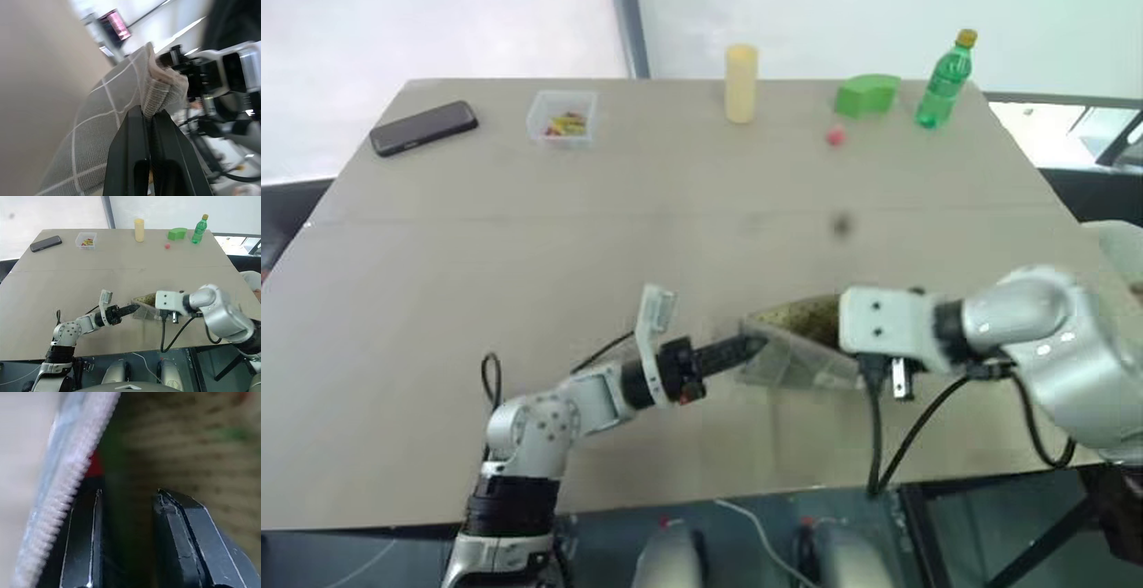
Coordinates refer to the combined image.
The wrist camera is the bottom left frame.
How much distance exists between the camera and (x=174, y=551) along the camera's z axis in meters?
0.068

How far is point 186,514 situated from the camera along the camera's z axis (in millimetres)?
76

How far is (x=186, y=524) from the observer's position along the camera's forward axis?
7.4cm

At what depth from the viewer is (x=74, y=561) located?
0.203ft

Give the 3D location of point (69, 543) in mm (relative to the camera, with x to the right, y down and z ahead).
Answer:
(-14, 13, 65)

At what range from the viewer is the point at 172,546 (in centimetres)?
6.9

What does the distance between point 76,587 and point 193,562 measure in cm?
2.6

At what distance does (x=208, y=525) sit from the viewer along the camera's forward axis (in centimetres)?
7.2

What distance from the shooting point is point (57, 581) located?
6.0 centimetres

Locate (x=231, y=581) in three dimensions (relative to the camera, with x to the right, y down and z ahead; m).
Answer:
(0.021, 0.019, 0.061)

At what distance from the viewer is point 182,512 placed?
7.8 centimetres

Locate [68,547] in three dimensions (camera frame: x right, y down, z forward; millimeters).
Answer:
(-14, 13, 64)

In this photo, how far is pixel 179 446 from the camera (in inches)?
4.28
